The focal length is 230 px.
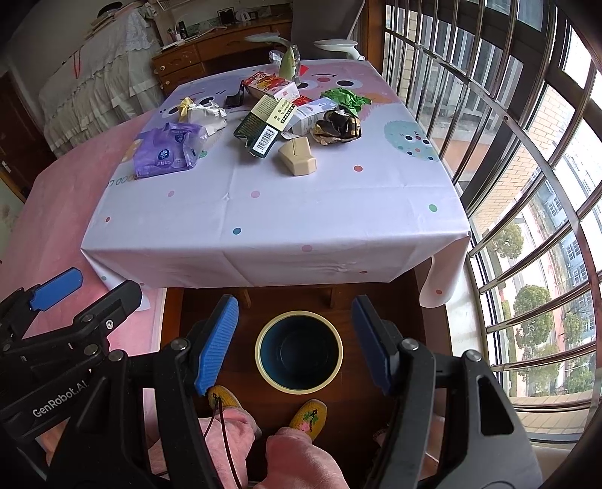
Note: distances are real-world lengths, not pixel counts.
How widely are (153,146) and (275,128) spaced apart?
0.23 metres

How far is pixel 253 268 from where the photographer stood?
0.28 m

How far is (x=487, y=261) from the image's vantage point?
0.53 meters

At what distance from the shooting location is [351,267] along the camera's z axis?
0.897ft

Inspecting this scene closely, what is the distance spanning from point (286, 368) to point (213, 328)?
2.650ft

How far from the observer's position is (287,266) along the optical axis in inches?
10.76

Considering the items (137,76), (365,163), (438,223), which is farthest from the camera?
(137,76)

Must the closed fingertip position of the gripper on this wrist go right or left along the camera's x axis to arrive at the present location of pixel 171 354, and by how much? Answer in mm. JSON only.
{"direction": "left", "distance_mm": 44}

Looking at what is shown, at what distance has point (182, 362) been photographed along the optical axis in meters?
0.07

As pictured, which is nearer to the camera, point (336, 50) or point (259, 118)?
point (259, 118)

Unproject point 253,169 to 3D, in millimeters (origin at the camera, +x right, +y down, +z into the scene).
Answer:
(-55, -95, 317)

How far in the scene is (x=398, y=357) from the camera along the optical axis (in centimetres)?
6.8

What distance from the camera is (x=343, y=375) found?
2.471 feet

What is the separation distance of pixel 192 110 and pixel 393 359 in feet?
1.64

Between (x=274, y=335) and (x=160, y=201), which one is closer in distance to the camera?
(x=160, y=201)

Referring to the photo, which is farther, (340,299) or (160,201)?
(340,299)

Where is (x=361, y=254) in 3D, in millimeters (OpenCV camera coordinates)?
(76, 19, 251)

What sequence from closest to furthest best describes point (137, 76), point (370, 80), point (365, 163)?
point (365, 163)
point (370, 80)
point (137, 76)

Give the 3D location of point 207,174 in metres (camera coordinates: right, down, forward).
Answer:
(-0.129, -0.095, 0.328)

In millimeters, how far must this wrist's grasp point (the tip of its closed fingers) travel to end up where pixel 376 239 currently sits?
146

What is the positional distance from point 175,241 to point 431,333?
81.4 cm

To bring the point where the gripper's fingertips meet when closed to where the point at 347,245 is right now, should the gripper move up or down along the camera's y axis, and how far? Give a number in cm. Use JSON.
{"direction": "up", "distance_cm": 2.7}

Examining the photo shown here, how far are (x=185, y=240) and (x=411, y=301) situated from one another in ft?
2.90

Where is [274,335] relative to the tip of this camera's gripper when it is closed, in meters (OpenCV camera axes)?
(-0.063, 0.288, 0.584)

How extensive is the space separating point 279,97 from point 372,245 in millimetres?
312

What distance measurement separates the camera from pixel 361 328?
0.311 feet

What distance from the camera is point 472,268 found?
532 mm
